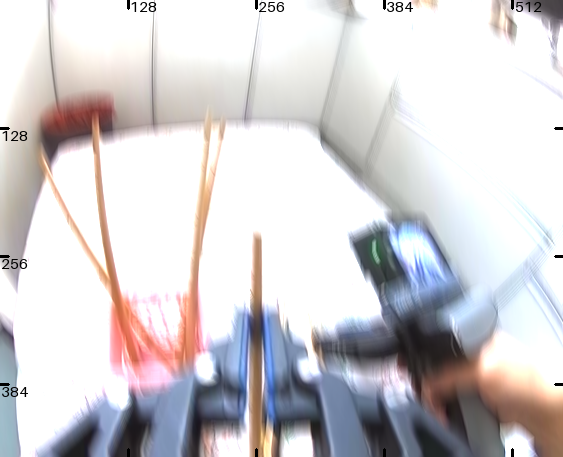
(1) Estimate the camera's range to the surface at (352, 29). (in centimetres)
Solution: 98.5
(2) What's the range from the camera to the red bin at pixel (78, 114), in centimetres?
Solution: 75.4
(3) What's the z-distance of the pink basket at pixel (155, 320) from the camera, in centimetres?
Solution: 22.0
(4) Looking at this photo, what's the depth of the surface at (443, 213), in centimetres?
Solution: 81.5
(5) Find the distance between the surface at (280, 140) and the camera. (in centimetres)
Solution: 62.9
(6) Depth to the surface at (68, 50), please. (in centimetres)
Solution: 63.5
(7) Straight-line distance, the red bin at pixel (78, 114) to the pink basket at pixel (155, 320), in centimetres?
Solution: 94.8
